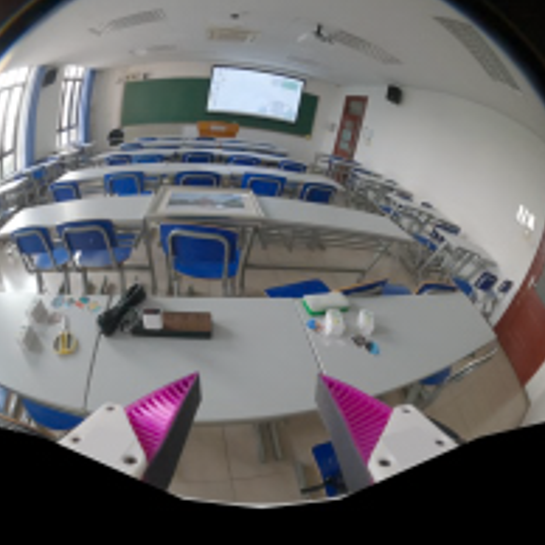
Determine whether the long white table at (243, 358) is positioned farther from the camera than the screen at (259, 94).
no
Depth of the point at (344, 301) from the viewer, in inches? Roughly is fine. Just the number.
32
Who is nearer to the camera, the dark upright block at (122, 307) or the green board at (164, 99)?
dark upright block
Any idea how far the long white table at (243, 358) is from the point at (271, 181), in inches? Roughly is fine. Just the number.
70
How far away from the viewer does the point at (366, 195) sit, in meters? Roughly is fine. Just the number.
4.73
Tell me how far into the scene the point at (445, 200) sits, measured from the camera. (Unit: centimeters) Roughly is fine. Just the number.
321
